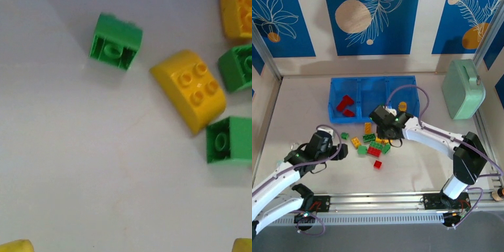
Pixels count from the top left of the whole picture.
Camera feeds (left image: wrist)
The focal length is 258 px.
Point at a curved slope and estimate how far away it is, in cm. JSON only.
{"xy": [189, 88], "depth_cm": 19.0}
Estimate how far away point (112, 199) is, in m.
0.183
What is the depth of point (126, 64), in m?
0.195
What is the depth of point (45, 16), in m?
0.189
